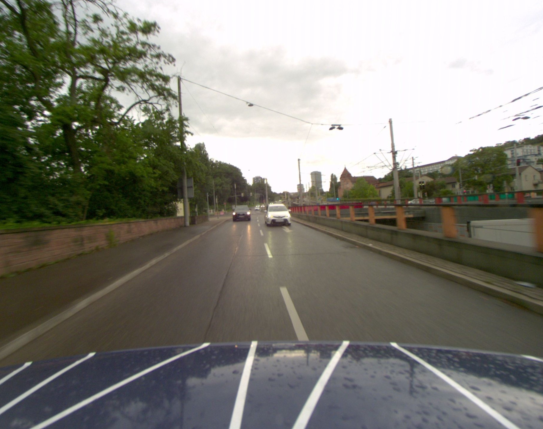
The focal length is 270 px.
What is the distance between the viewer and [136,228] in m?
12.9

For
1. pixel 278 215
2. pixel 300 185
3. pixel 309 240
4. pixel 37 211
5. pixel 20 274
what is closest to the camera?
pixel 20 274

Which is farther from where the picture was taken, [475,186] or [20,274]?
[475,186]

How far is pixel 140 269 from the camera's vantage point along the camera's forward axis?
6981 mm

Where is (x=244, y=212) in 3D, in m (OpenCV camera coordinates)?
(-2.82, -0.16, 26.73)

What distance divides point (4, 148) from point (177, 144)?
45.3 ft

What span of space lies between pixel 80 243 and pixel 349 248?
988cm

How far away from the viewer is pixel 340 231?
13502 millimetres

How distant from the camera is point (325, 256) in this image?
1079 centimetres

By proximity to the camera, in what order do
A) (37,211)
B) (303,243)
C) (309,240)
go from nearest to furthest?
(37,211) → (303,243) → (309,240)

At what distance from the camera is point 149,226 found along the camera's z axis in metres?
14.6

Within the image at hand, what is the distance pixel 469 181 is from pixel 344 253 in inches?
3529

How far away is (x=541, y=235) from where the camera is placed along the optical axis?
177 inches

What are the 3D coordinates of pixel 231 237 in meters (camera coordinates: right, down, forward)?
(-2.19, 1.22, 14.27)

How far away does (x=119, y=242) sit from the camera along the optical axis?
11084 millimetres

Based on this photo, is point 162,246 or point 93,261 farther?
point 162,246

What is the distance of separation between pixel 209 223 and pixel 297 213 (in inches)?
365

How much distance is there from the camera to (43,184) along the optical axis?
12309 mm

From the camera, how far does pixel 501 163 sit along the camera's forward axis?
76.6m

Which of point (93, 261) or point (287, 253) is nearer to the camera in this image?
point (93, 261)

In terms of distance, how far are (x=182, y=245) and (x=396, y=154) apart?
3222cm

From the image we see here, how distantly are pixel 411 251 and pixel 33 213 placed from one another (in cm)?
1216

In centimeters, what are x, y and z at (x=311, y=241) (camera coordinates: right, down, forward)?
(214, 147, 1519)
